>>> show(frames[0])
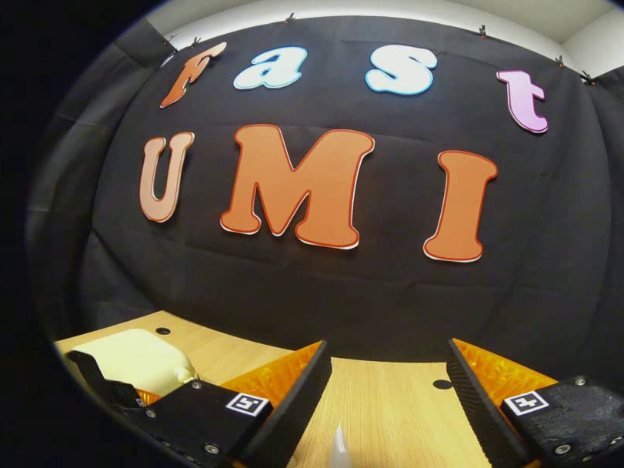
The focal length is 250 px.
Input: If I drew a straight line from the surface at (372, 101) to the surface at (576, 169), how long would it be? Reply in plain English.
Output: approx 0.675 m
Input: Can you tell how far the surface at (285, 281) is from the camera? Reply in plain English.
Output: Its depth is about 0.615 m.
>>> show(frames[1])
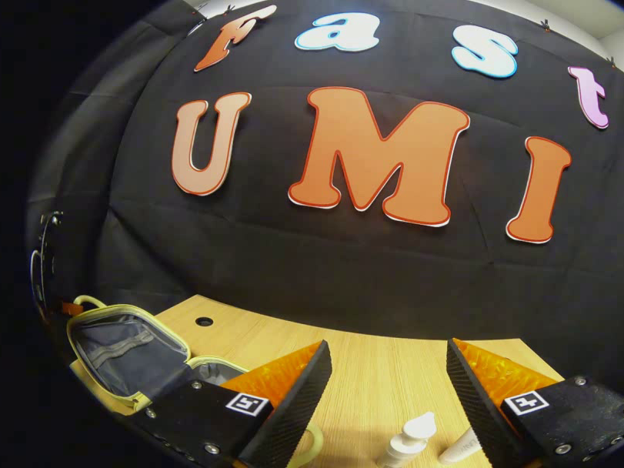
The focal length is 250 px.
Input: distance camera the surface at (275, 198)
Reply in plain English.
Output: Estimated at 0.571 m.
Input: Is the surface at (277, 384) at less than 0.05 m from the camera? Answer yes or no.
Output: no
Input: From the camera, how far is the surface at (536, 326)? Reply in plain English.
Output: Its depth is about 0.459 m.
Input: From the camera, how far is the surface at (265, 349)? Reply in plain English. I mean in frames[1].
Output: Maybe 0.550 m.
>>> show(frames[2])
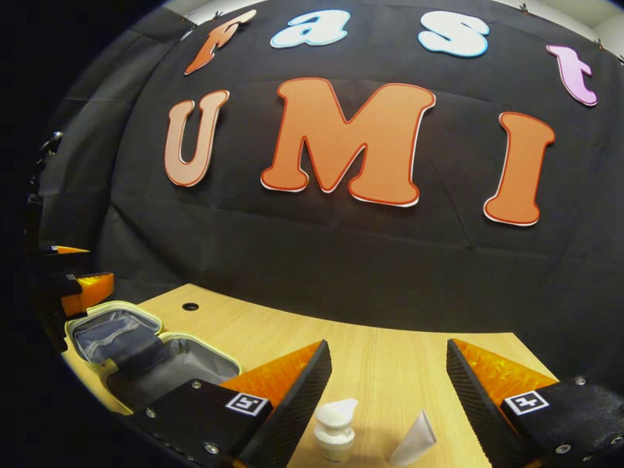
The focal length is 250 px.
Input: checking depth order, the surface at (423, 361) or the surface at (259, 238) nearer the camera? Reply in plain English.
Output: The nearer one is the surface at (423, 361).
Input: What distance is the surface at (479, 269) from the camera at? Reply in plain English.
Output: 0.468 m.
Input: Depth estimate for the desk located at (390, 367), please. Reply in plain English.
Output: That's 0.446 m.
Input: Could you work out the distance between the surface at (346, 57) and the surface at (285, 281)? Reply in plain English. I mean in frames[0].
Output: The distance is about 0.736 m.
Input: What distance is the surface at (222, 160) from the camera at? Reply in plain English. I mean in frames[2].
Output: Roughly 0.599 m from the viewpoint.
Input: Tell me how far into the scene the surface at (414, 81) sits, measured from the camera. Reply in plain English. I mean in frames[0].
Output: About 0.508 m.
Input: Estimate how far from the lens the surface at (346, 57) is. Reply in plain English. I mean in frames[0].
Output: It's 0.549 m away.
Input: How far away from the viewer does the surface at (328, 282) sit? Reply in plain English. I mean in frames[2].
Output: Close to 0.602 m.
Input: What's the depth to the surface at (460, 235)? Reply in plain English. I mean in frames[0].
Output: It's about 0.505 m away.
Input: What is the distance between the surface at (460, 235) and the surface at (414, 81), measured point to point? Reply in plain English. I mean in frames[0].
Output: I'd say 0.497 m.
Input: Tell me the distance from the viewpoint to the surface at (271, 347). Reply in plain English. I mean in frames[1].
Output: About 0.560 m.
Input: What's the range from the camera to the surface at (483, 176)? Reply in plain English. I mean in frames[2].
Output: Approximately 0.417 m.
